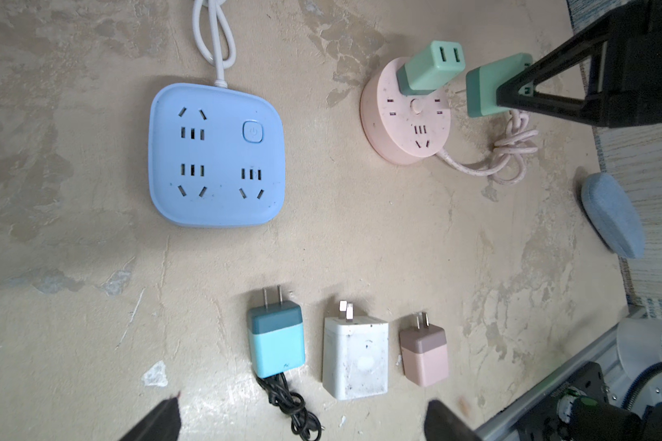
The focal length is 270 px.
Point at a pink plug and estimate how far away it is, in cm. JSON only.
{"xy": [422, 339], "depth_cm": 27.2}
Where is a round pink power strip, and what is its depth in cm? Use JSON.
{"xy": [406, 124], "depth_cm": 27.9}
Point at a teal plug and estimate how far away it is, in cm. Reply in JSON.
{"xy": [436, 64], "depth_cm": 25.1}
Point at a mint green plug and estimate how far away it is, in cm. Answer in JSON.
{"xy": [490, 75], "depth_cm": 25.1}
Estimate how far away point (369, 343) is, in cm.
23.7
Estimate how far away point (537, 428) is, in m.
0.35
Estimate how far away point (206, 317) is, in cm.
21.6
